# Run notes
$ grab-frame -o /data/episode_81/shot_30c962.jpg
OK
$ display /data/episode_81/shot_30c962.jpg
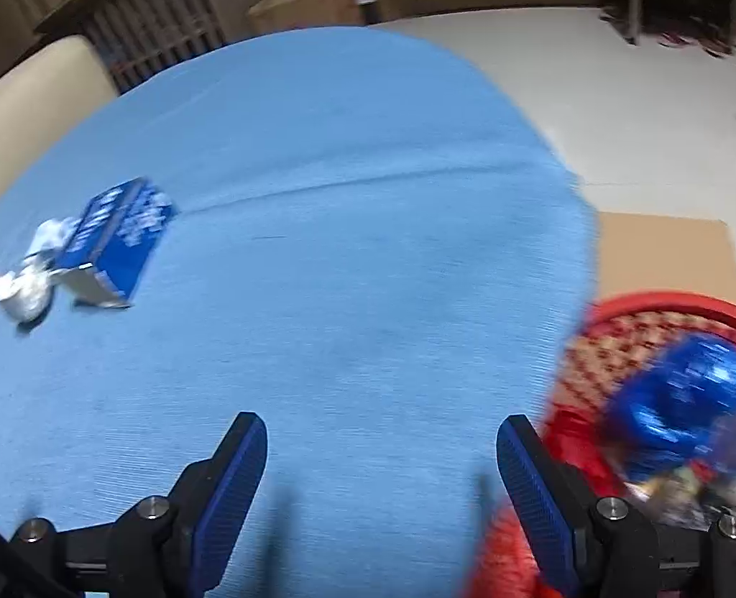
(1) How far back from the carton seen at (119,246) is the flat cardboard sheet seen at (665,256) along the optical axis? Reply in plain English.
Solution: The range offset of the flat cardboard sheet seen at (665,256) beyond the carton seen at (119,246) is 4.2in.
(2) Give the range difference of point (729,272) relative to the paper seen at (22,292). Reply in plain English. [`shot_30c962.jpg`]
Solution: How much farther point (729,272) is than the paper seen at (22,292) from the camera: 2.5in.
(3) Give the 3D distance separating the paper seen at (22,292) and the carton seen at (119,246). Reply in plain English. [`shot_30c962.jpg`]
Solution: The straight-line distance between the paper seen at (22,292) and the carton seen at (119,246) is 4.4in.
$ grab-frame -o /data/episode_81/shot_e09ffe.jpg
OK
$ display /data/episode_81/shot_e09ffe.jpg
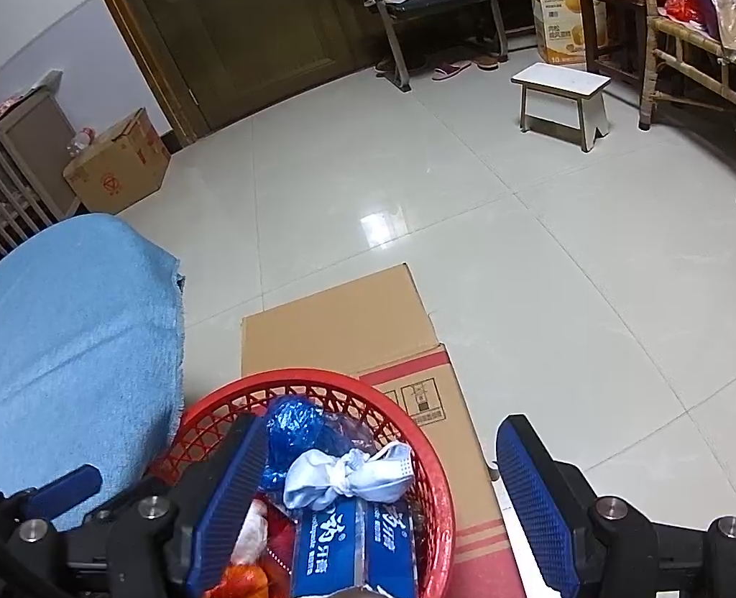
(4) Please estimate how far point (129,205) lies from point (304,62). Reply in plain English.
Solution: The real-world distance between point (129,205) and point (304,62) is approximately 50.6in.
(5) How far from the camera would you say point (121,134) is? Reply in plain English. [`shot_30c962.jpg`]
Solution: Relative to the camera, point (121,134) sits at a depth of 19.2in.
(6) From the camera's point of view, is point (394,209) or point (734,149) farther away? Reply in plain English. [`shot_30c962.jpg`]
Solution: Depth comparison of point (734,149) and point (394,209): the farther is point (734,149).
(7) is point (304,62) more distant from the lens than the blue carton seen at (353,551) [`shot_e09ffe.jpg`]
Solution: yep
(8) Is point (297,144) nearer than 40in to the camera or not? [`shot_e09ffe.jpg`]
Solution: nope
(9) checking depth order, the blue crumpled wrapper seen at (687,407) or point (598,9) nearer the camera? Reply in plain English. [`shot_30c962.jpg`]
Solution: Comparing the blue crumpled wrapper seen at (687,407) and point (598,9), the smaller distance from the camera belongs to the blue crumpled wrapper seen at (687,407).
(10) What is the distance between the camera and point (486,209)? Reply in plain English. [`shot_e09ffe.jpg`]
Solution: Point (486,209) is at a depth of 48.9in.
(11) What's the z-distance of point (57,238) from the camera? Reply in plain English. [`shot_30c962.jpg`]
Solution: Along the camera's viewing axis, point (57,238) is 12.2in out.
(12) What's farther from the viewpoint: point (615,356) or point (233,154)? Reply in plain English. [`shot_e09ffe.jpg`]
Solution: Comparing point (233,154) and point (615,356), the more distant object is point (233,154).
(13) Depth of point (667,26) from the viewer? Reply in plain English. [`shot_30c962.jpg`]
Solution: The estimated depth of point (667,26) from the camera is 60.7in.
